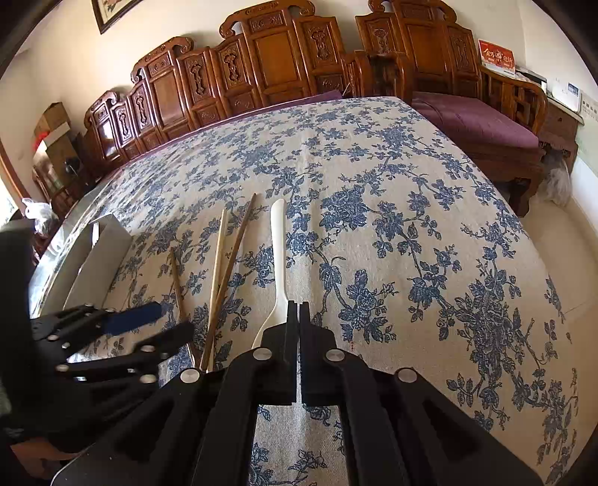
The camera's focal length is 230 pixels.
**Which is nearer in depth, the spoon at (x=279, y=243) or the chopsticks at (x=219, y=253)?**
spoon

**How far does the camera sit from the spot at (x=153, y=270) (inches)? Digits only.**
9.3

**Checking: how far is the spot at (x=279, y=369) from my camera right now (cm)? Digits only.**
7.3

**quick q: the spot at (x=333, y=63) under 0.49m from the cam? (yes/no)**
No.

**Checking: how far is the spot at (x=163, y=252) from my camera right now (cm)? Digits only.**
25.1

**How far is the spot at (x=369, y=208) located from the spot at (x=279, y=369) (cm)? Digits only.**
18.6

